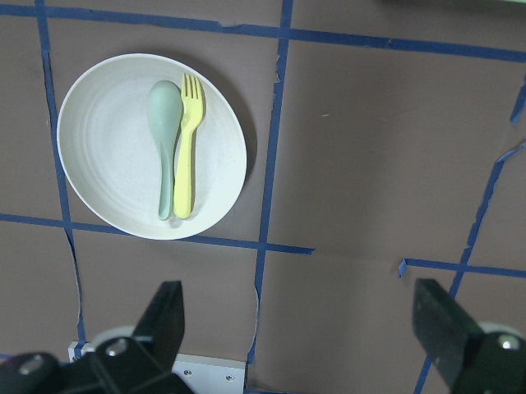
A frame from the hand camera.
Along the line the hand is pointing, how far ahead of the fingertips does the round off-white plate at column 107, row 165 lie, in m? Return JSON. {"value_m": 0.272}
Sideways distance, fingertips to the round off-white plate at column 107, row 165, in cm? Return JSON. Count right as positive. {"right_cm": -19.8}
